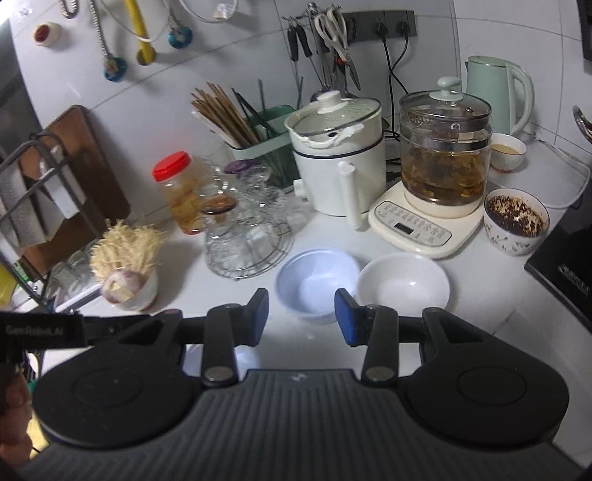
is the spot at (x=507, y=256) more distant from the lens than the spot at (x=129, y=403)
Yep
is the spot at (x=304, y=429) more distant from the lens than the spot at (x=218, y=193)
Nope
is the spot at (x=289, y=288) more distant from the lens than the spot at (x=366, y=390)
Yep
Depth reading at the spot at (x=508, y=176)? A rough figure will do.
~49 centimetres
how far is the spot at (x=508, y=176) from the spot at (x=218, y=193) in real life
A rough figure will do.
~62 centimetres
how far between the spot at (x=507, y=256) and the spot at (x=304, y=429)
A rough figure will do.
~45 centimetres
